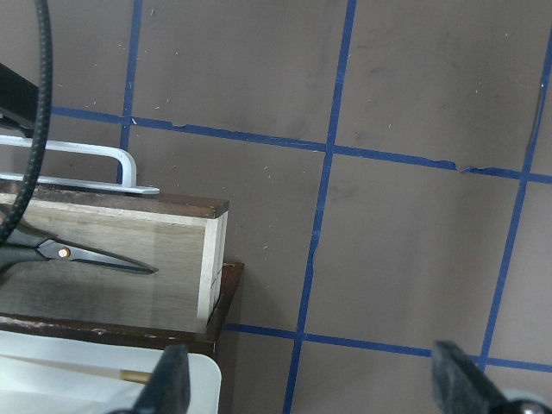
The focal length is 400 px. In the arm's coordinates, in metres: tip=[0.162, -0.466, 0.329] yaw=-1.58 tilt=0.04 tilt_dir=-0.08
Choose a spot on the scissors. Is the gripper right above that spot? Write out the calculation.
Scissors: at (28, 245)
Going straight down, the gripper lands at: (289, 237)
Offset right in the picture ≈ -0.231 m
Offset up in the picture ≈ 0.017 m
Picture right, in the arm's axes = (cos(yaw), sin(yaw)) = (cos(-1.58), sin(-1.58)) = (-0.009, -1.000)
Picture up, in the arm's axes = (-sin(yaw), cos(yaw)) = (1.000, -0.009)
Move = offset right × picture right + offset up × picture up = -0.231 × (-0.009, -1.000) + 0.017 × (1.000, -0.009) = (0.019, 0.231) m
Target = tip + move = (0.162, -0.466) + (0.019, 0.231) = (0.181, -0.235) m
Distance to move = √(0.019² + 0.231²) = 0.232 m
Lined up (within 0.02 m)? 0.232 ≥ 0.02, so no
